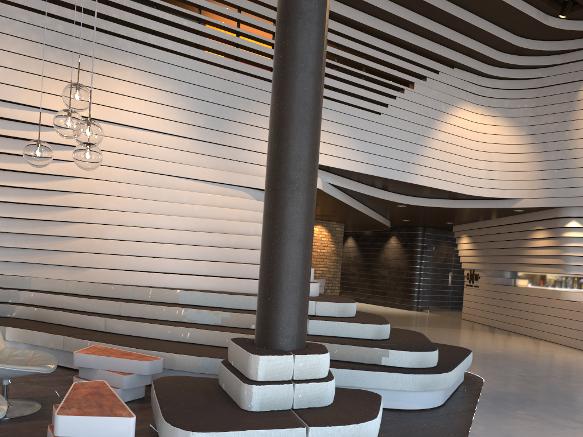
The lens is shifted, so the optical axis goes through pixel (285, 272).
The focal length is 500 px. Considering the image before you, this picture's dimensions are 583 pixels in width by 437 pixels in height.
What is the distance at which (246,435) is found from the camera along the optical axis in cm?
287

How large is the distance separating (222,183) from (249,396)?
4.41 m

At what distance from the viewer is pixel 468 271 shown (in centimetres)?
1416

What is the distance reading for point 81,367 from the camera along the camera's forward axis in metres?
4.62

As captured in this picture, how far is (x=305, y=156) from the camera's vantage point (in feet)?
11.4

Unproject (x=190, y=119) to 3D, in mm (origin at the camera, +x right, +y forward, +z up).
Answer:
(-1274, 6717, 2049)

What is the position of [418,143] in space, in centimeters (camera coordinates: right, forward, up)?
(242, 912, 236)

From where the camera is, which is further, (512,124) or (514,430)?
(512,124)

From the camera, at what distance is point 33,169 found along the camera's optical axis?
5.91 meters

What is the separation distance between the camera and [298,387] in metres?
3.30

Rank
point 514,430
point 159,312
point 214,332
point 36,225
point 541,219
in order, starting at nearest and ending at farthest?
point 514,430
point 214,332
point 159,312
point 36,225
point 541,219

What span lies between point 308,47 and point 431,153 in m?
6.44

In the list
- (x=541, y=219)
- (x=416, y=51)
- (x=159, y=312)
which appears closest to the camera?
(x=159, y=312)

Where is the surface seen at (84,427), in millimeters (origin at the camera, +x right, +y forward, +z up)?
(-1146, 2859, -879)

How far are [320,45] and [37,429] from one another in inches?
133

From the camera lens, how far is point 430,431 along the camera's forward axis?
4165 mm

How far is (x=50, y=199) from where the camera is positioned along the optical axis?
238 inches

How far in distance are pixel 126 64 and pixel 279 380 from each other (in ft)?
15.8

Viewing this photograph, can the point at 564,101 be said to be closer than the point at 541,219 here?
Yes

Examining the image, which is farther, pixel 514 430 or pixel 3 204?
pixel 3 204

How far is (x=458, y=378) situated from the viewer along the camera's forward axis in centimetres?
528

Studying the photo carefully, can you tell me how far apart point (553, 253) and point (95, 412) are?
9.92 metres

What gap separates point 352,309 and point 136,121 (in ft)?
11.7
